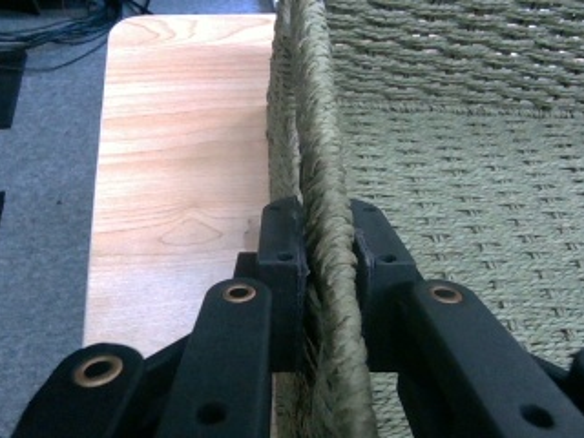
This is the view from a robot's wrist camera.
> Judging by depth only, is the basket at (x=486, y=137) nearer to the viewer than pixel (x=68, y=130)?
yep
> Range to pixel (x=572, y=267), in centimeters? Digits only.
20.7
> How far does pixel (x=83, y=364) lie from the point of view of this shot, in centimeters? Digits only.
5.8
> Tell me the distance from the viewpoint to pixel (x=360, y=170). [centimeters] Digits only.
22.5
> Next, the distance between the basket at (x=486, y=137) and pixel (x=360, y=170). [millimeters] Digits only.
91
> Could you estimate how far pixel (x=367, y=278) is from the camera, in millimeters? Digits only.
77
